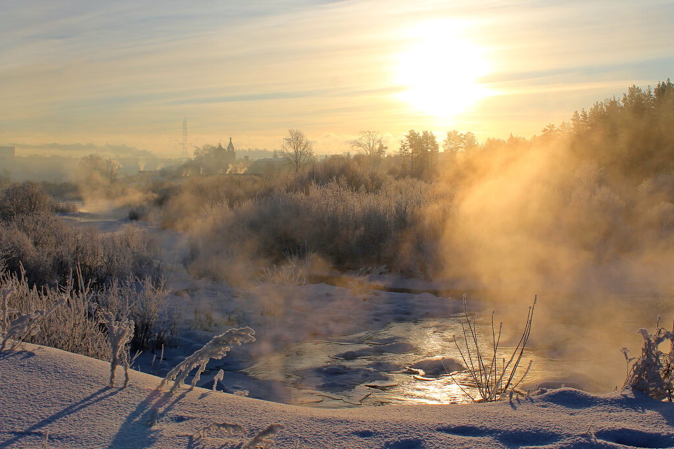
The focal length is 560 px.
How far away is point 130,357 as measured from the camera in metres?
5.62

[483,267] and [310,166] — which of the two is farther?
[310,166]

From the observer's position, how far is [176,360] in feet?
19.4

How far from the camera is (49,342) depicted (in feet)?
15.2

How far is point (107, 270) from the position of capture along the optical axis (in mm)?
9526

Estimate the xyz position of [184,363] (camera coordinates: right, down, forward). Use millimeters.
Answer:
(-729, 664, 2652)

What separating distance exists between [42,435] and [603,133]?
36.1 m

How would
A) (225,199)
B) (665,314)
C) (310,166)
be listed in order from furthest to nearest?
(310,166)
(225,199)
(665,314)

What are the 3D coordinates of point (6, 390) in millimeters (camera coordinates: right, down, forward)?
(-1557, 782, 2602)

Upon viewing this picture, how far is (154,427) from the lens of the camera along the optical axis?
2.34 meters

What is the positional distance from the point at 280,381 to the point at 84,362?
7.47ft

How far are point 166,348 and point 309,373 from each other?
1.96 metres

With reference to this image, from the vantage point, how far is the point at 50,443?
210cm

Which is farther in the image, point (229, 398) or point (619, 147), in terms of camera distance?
point (619, 147)

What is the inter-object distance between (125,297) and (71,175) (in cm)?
7202

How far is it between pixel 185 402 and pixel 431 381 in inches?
114

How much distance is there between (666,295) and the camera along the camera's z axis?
8772 millimetres

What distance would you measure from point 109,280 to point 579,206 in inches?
400

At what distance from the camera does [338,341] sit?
21.8ft

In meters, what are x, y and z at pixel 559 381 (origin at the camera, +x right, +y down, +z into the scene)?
(1.95, 1.37, 4.92)

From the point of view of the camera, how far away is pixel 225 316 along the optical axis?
772 cm

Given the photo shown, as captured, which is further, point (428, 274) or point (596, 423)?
point (428, 274)

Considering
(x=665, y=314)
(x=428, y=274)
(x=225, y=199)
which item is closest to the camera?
(x=665, y=314)
